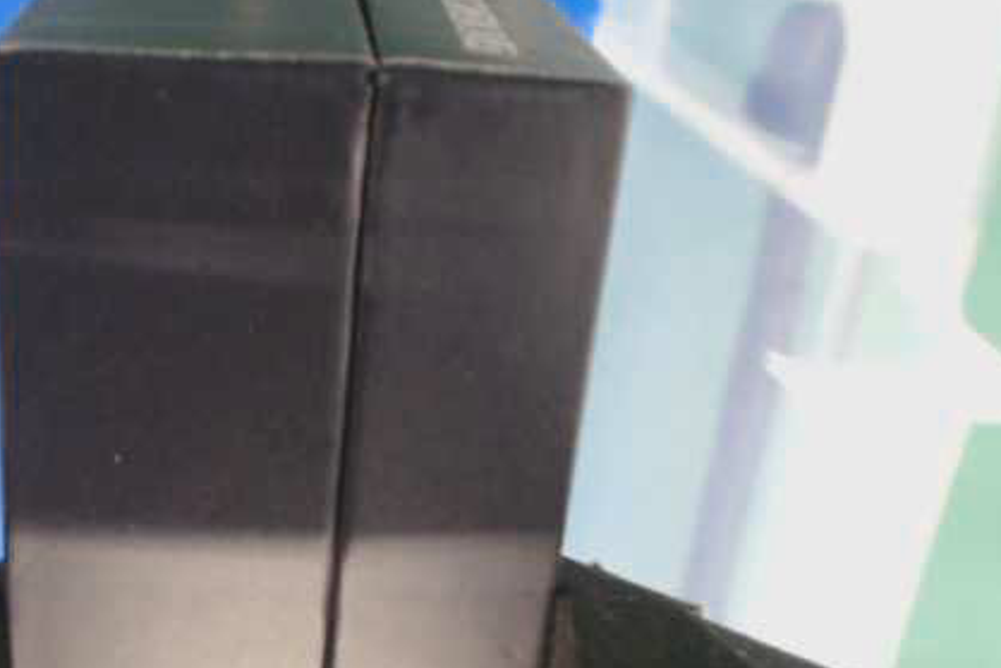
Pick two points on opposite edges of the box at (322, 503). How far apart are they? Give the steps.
True size ≈ 5.0 cm
Opposite edges: (5, 503), (566, 503)
Size in pixels = 566 - 5 = 561 px
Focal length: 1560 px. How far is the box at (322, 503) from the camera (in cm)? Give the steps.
Distance = focal length × true size / size in pixels = 1560 × 5.0 / 561 = 13.9 cm
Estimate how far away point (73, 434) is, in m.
0.134
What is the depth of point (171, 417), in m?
0.134
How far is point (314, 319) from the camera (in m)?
0.130
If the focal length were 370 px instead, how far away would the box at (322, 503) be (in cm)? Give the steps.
Distance = focal length × true size / size in pixels = 370 × 5.0 / 561 = 3.3 cm
